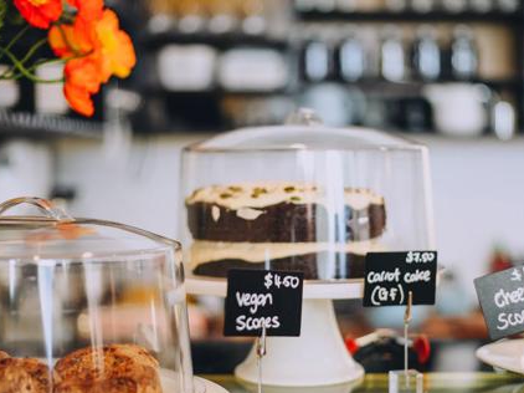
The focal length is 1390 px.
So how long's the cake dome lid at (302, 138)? 0.27 m
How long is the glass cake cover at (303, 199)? 0.28 m
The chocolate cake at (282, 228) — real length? 0.22 m
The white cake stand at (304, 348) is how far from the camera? 1.51 m
